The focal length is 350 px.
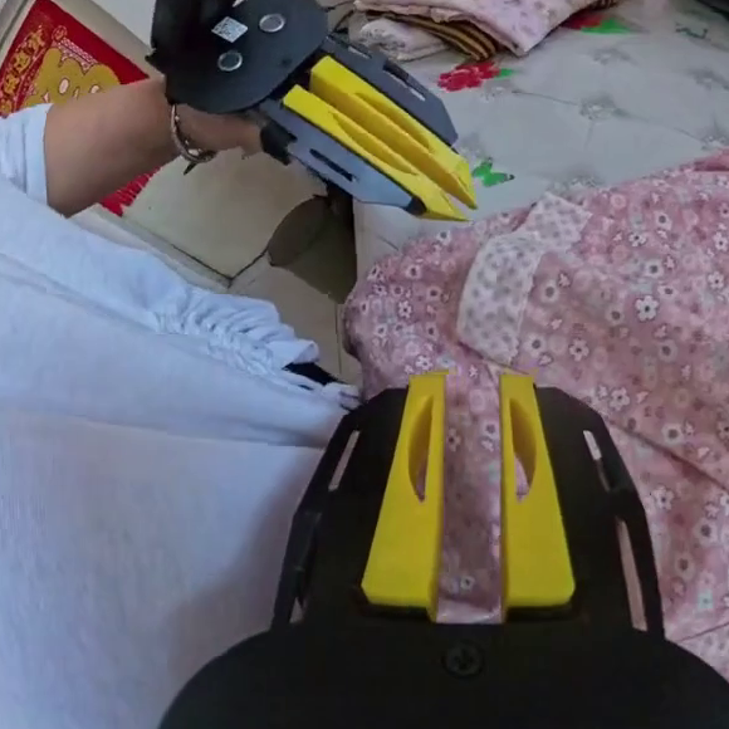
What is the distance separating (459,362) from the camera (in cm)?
19.1

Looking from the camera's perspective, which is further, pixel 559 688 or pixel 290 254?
pixel 290 254

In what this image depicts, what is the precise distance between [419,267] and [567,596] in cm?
20.6

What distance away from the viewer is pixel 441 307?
211mm

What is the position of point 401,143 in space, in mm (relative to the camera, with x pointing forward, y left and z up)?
(151, -13, 104)

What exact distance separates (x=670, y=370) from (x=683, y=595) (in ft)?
0.354

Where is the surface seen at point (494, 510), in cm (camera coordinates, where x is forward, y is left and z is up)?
(15.1, -6.0, -7.0)

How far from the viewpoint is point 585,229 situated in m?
0.177

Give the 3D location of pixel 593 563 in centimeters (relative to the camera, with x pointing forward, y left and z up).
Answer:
(5.1, -4.2, -3.9)

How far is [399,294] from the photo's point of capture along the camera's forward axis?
0.235 metres

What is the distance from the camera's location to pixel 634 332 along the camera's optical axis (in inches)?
5.70

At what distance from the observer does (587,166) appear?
0.653 ft

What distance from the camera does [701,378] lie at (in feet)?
0.382

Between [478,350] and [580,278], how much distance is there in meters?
0.072

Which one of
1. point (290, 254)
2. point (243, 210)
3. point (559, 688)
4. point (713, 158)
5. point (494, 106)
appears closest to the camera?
point (559, 688)

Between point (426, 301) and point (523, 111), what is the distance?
216mm

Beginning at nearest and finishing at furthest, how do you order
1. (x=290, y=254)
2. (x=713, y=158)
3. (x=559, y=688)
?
(x=559, y=688) → (x=713, y=158) → (x=290, y=254)

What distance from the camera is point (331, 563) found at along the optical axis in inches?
2.56

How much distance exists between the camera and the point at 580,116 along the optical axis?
21.8cm

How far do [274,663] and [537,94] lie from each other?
1.322ft

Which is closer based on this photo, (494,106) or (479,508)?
(479,508)

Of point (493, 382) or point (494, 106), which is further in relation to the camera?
point (494, 106)

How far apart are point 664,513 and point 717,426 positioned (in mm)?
49
